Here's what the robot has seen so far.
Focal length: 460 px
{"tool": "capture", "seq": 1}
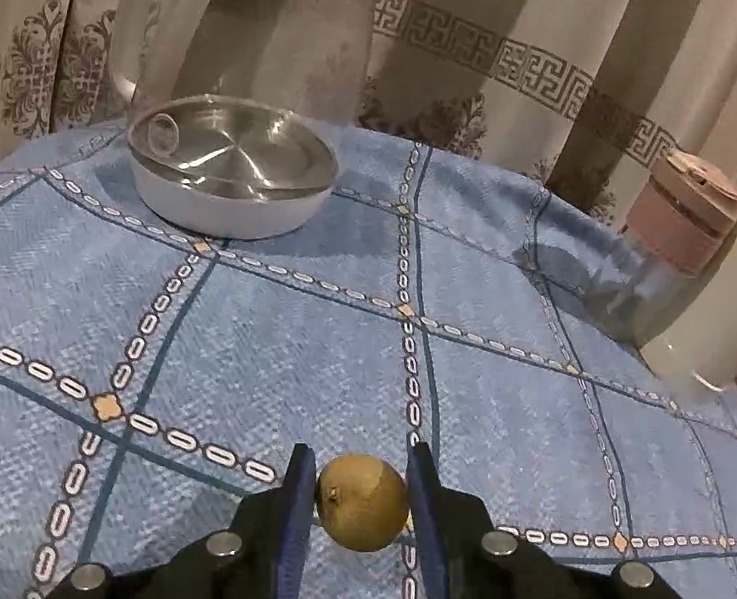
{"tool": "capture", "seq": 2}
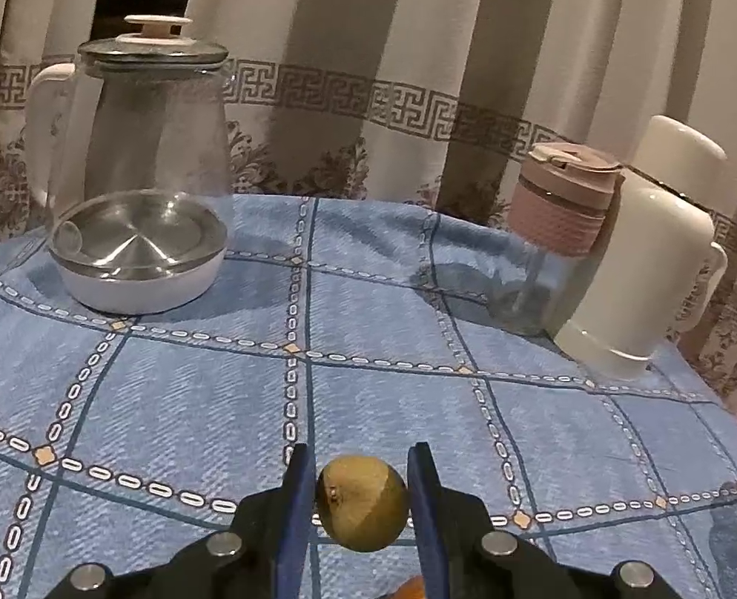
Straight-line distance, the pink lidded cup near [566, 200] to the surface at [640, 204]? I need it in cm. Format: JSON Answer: {"result_cm": 7.3}
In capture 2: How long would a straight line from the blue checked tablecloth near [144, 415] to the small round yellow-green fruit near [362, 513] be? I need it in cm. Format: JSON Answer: {"result_cm": 16.2}
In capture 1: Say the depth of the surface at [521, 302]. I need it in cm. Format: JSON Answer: {"result_cm": 33.9}
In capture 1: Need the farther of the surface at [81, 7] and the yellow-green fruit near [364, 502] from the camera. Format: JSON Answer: {"result": "surface at [81, 7]"}
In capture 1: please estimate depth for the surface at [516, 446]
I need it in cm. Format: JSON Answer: {"result_cm": 21.7}
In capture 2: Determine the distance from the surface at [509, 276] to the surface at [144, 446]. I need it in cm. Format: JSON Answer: {"result_cm": 34.4}
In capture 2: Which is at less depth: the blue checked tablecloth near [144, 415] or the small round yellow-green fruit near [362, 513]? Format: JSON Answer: {"result": "small round yellow-green fruit"}
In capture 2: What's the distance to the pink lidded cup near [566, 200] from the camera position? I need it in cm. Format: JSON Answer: {"result_cm": 34.3}
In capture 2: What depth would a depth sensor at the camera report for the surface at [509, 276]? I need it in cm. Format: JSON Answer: {"result_cm": 42.0}
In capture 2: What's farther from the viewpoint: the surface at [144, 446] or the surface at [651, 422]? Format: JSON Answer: {"result": "surface at [651, 422]"}
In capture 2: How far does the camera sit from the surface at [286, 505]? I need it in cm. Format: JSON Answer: {"result_cm": 9.0}
